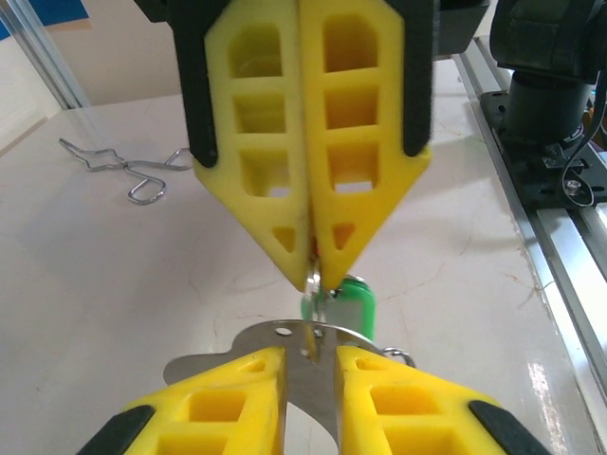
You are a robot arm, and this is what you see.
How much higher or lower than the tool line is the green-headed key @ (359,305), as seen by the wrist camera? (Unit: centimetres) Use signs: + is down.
-0.7
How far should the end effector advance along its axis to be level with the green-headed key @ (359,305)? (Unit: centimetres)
1.6
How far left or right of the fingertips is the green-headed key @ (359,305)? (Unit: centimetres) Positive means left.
-1.4
